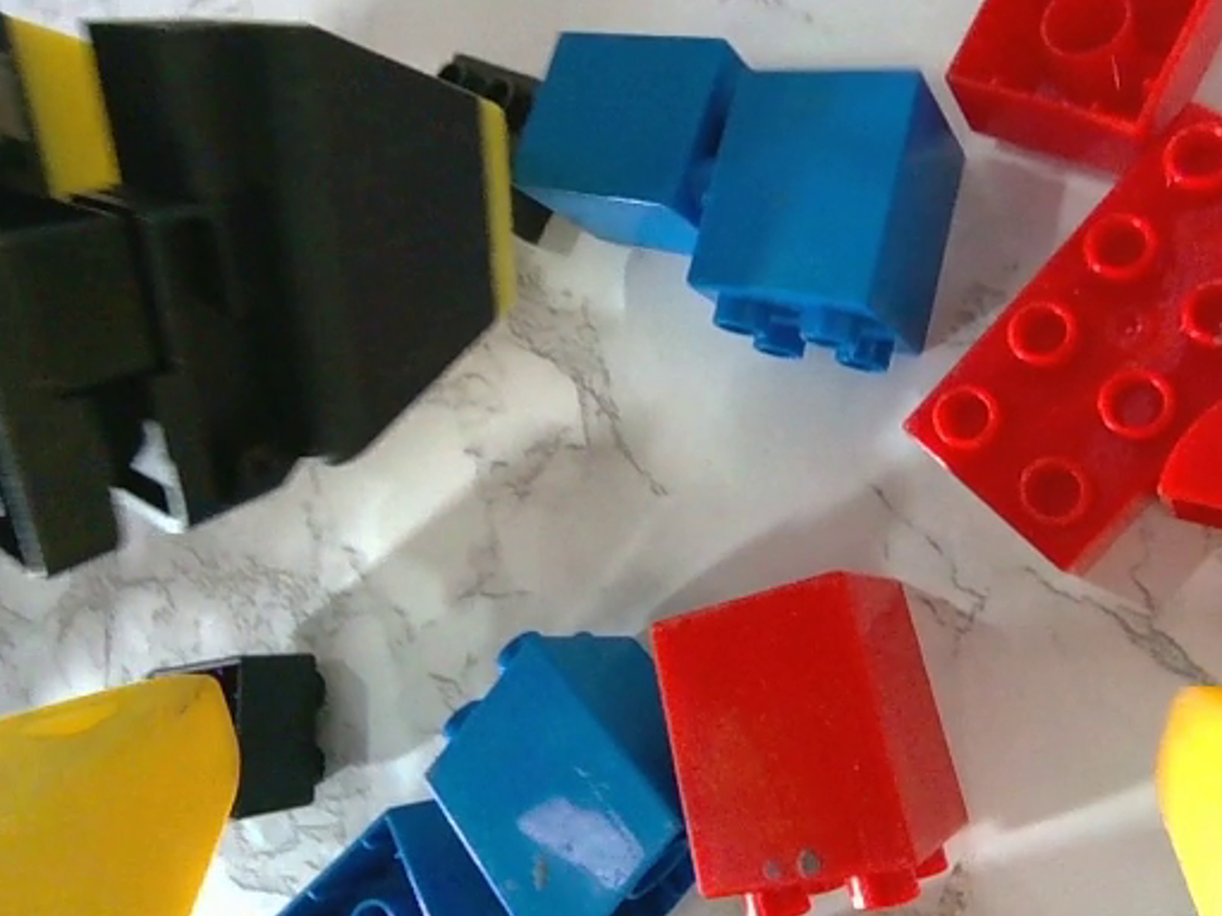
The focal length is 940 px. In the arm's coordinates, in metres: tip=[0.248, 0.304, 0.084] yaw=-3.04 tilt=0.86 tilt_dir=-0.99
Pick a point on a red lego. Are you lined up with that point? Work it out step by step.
Red lego: pixel (816, 773)
Going straight down, the gripper lands at: (837, 717)
Offset right in the picture ~ -0.004 m
Offset up in the picture ~ -0.007 m
Picture right, in the arm's axes = (cos(yaw), sin(yaw)) = (cos(-3.04), sin(-3.04)) = (-0.995, -0.101)
Picture up, in the arm's axes = (-sin(yaw), cos(yaw)) = (0.101, -0.995)
Move = offset right * picture right + offset up * picture up = -0.004 * (-0.995, -0.101) + (-0.007) * (0.101, -0.995) = (0.003, 0.007) m
Target = tip + move = (0.248, 0.304) + (0.003, 0.007) = (0.251, 0.311) m
Distance to move = sqrt(0.003**2 + 0.007**2) = 0.008 m
Lined up (within 0.02 m)? 0.008 < 0.02, so yes
